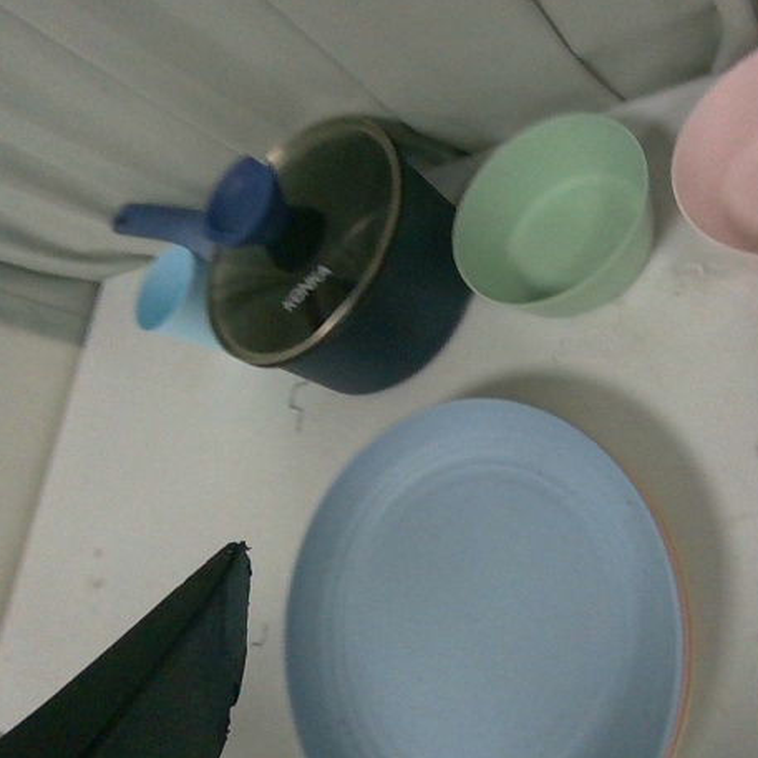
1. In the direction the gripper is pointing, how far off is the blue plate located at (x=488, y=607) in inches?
6.6 inches.
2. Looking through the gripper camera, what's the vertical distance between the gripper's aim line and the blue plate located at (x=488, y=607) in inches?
Down: 7.8 inches.
